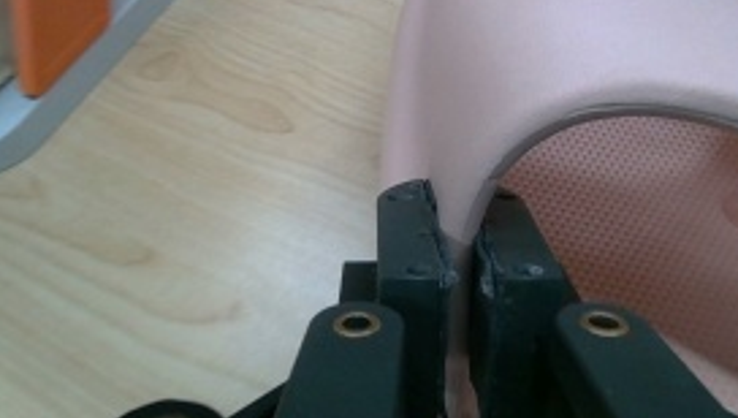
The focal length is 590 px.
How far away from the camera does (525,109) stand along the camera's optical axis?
0.273 feet

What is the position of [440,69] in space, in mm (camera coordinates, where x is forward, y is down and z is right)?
(125, -30, 16)

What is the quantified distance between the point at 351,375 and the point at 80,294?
0.465 ft

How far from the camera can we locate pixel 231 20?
22.1 cm

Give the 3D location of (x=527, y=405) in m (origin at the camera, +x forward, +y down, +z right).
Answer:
(0.079, 0.026, 0.021)

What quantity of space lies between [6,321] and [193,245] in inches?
2.26

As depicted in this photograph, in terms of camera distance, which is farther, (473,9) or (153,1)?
(153,1)

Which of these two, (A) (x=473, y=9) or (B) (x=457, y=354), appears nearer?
(B) (x=457, y=354)

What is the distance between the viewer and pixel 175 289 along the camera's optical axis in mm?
175

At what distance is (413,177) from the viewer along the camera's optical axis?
0.119m

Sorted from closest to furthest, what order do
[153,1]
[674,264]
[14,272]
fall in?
[674,264] → [14,272] → [153,1]

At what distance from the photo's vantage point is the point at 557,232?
0.161 meters

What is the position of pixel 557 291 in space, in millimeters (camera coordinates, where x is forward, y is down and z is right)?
(74, 11, 24)

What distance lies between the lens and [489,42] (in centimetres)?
10.5

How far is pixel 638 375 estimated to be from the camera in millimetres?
61

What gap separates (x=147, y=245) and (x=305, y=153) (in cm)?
5.6

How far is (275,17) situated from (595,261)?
14.2 centimetres

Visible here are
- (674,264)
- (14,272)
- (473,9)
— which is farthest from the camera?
(14,272)

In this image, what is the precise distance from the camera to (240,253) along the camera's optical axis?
178 millimetres

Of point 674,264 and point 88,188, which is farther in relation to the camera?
point 88,188

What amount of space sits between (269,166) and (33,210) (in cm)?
7.7

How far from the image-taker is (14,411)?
0.164 m
